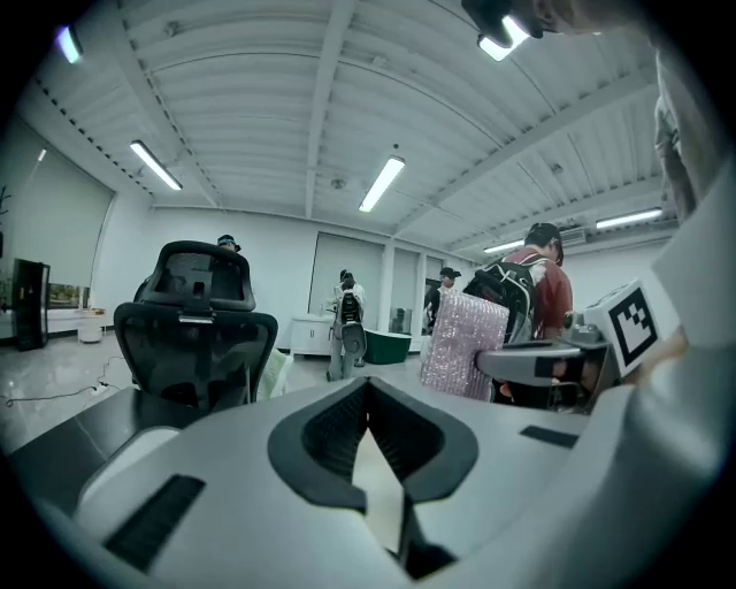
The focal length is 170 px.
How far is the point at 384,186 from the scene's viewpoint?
76.52 inches

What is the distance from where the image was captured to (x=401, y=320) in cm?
391.7

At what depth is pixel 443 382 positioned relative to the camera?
15.5 cm

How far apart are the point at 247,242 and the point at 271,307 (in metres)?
1.35

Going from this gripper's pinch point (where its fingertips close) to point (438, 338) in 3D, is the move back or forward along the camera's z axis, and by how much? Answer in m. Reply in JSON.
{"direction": "forward", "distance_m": 0.053}

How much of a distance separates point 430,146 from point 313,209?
2375mm

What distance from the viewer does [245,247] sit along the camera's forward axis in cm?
283.2

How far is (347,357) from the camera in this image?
229.6 centimetres

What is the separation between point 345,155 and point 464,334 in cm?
240.6

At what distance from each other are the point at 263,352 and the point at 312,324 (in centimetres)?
239.8

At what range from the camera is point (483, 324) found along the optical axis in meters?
0.16

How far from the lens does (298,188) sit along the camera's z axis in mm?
2475

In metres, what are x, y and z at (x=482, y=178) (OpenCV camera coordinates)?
(1.397, -1.385, 1.662)

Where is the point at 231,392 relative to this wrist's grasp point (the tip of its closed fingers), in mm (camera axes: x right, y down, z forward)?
(-261, 135, 135)

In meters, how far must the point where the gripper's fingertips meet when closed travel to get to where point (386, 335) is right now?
3.16

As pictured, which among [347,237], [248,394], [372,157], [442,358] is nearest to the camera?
[442,358]

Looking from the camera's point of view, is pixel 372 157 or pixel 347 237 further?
pixel 347 237

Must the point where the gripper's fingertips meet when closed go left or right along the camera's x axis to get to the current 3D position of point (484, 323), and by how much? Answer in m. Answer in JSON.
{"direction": "right", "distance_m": 0.114}

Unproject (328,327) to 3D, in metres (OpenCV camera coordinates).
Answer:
(-0.688, 0.613, 2.924)

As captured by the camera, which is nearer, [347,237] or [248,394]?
[248,394]

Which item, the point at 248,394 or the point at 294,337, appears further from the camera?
the point at 294,337

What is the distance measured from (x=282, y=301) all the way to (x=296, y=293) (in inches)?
11.88

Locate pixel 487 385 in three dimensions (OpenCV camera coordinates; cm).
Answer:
(12.6, 10.0, 14.9)

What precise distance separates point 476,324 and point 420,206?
3.12 metres

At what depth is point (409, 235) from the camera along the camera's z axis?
12.643ft

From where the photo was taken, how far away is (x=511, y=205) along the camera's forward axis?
217.5 cm

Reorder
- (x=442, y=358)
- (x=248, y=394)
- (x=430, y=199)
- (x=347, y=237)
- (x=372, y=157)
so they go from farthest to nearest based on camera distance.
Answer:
(x=347, y=237), (x=430, y=199), (x=372, y=157), (x=248, y=394), (x=442, y=358)
